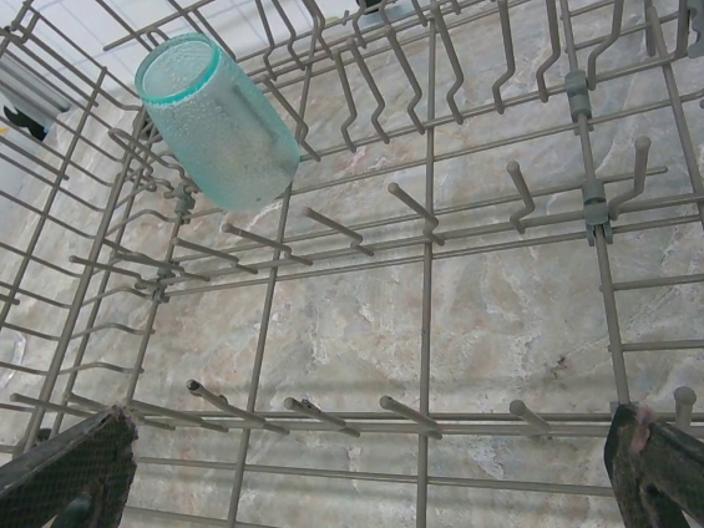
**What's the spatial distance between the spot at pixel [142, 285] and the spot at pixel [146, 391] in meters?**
0.103 meters.

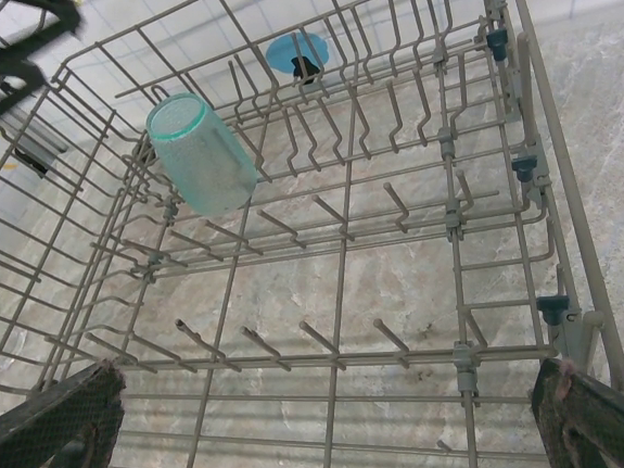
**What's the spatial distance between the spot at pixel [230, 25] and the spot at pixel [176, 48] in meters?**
0.097 meters.

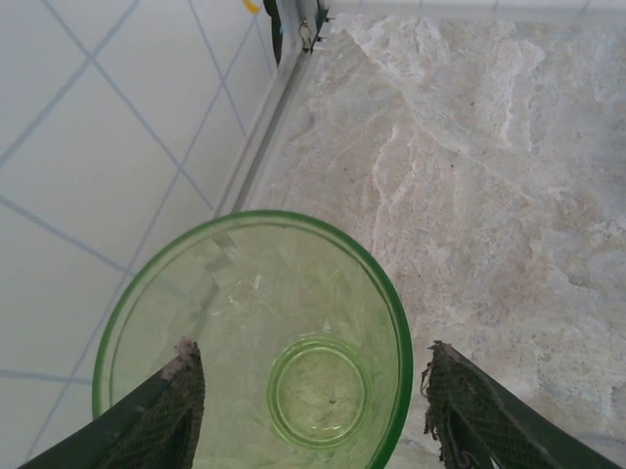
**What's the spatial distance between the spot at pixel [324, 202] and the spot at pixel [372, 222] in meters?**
0.038 meters.

